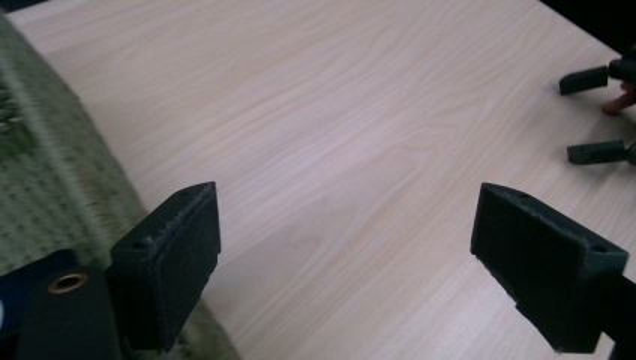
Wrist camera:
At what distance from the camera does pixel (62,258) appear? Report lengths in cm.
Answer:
Approximately 20.1 cm.
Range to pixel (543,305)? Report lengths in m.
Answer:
Pixel (543,305) sits about 0.071 m away.
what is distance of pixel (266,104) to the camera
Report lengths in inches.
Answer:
It's about 12.1 in away.
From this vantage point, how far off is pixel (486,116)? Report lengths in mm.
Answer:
About 336 mm.
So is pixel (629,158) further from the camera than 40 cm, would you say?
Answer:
no
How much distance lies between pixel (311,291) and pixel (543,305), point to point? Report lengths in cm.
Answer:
Around 18.5 cm, point to point.
